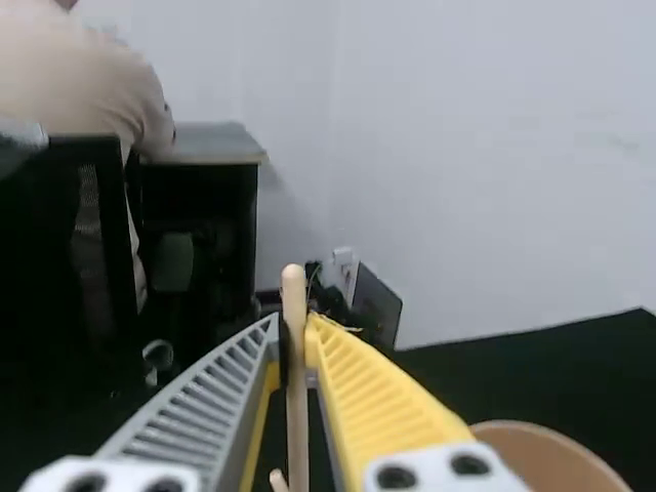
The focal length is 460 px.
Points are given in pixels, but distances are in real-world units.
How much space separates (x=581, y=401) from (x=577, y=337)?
128 mm

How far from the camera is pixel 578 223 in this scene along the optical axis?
721mm

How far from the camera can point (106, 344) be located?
54.7 cm

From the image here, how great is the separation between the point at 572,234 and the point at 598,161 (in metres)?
0.120

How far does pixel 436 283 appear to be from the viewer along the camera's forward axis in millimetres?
1081

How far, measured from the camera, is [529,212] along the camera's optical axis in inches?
31.58

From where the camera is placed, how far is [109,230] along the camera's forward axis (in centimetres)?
49.8

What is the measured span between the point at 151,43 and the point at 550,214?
1092mm

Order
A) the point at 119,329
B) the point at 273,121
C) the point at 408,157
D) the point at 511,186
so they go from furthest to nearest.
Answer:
the point at 273,121 → the point at 408,157 → the point at 511,186 → the point at 119,329

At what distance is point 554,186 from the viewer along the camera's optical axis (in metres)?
0.749

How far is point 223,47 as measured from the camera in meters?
1.307

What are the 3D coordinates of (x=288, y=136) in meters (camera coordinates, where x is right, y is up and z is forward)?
(-0.087, 0.317, 1.430)

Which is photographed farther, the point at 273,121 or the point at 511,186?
the point at 273,121

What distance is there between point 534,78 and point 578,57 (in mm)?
80

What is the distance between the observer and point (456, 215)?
97.4cm

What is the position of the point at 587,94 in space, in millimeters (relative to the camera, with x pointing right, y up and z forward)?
(389, 209, 671)

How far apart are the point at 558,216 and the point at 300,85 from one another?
0.869m

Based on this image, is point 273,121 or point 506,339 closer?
point 506,339

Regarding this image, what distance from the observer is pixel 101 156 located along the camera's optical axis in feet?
1.537

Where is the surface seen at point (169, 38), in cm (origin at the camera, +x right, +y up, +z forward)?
(-40.1, 54.9, 127.5)

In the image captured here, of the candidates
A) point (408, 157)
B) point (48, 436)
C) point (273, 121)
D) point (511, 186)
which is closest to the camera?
point (48, 436)

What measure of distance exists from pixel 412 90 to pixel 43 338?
34.06 inches

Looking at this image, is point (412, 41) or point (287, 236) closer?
point (412, 41)
